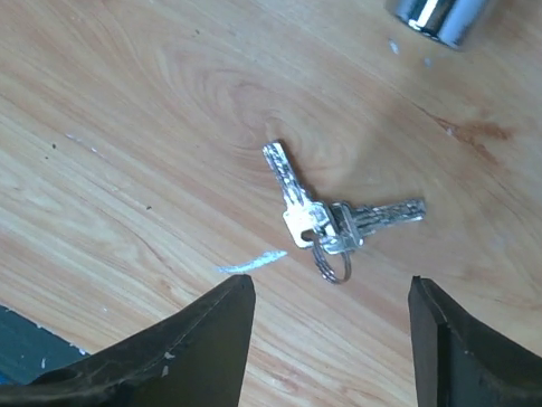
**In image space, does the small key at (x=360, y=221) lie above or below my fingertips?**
above

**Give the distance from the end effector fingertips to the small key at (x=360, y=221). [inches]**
1.2 inches

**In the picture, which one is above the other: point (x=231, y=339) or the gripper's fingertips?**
the gripper's fingertips

